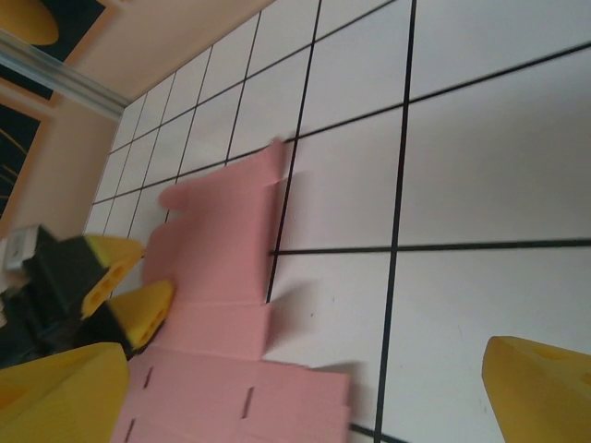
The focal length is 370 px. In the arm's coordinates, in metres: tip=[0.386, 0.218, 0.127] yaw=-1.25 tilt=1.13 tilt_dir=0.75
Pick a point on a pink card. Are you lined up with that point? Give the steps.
Pink card: pixel (222, 268)
Spot straight below the gripper: (465, 385)
Error right in the image ~ -0.179 m
Error up in the image ~ 0.106 m
Image right, in the arm's axes = (cos(yaw), sin(yaw)) = (cos(-1.25), sin(-1.25)) = (0.315, -0.949)
Image up, in the arm's axes = (-sin(yaw), cos(yaw)) = (0.949, 0.315)
Move = error right * image right + error up * image up = -0.179 * (0.315, -0.949) + 0.106 * (0.949, 0.315) = (0.044, 0.203) m
New position = tip + move = (0.386, 0.218) + (0.044, 0.203) = (0.430, 0.421) m
Distance to move = sqrt(0.044**2 + 0.203**2) = 0.208 m
Lined up (within 0.02 m)? 0.208 >= 0.02, so no
